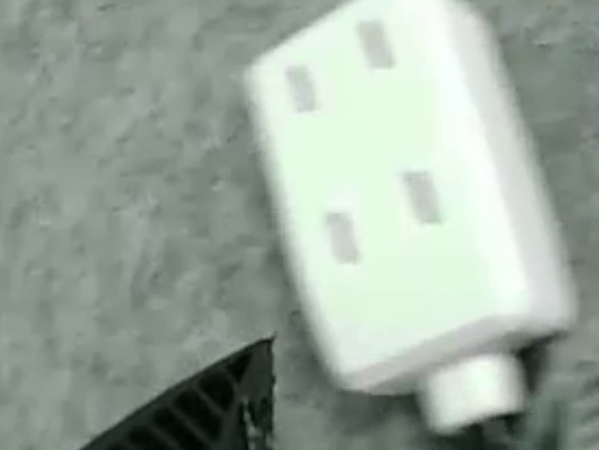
Please report the distance between the lens and the point at [317, 398]. Measure in centimetres.
Answer: 13.6 cm.
How much is the distance from the point at [317, 398] to the point at [483, 361]? Measure in centimetres.
Answer: 2.9 cm.
So how far away from us is the point at [490, 253] in this picture? Measure in centimetres.
Answer: 11.4 cm.
how far is it the point at [512, 152] to the point at [490, 253]
Measure in centimetres.
Answer: 1.5 cm.
Find the distance between the point at [483, 20] and the point at [378, 437]. Measure in centimetres.
Answer: 5.8 cm.
How far does the camera sit from the point at [512, 152]? Measure in centimetres.
Answer: 12.2 cm.
Guess how far the point at [378, 437] is from the lens. Measure in centimetres.
Answer: 13.0 cm.
Depth reading at the point at [407, 117]? Measure in centimetres.
Answer: 12.4 cm.
